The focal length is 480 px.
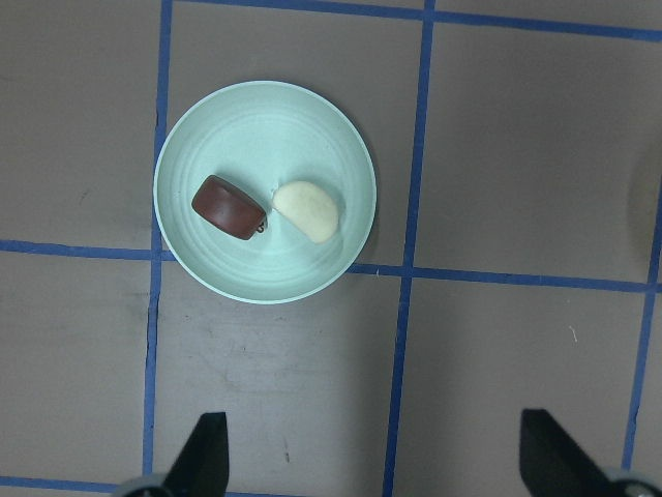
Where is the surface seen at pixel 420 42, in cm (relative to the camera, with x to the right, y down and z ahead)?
(8.0, -19.2, 44.8)

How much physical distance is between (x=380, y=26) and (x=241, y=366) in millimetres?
352

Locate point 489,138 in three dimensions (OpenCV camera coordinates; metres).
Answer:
(0.147, -0.105, 0.457)

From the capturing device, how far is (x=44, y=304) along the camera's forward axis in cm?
46.5

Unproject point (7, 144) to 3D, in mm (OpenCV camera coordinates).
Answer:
(-310, -98, 450)

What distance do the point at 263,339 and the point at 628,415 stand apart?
0.379 meters

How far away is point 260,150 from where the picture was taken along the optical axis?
1.483 feet

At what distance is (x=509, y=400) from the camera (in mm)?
482

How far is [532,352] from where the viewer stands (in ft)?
1.568

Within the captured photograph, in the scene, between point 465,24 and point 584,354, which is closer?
point 465,24

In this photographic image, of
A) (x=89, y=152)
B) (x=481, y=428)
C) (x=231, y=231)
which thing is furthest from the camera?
(x=481, y=428)

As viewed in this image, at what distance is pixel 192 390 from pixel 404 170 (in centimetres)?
30.1

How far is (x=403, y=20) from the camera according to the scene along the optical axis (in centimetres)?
44.6

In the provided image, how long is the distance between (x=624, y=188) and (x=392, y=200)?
0.743 feet

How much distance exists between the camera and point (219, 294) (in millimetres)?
467

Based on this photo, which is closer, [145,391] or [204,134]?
[204,134]

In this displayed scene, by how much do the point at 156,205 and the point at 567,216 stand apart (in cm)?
38.8

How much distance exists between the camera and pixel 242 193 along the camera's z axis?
44.1 centimetres

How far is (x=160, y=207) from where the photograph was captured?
17.08 inches

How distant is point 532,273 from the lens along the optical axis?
471 mm

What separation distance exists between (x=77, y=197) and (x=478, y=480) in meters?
0.488

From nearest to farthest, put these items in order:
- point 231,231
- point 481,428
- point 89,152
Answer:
point 231,231
point 89,152
point 481,428
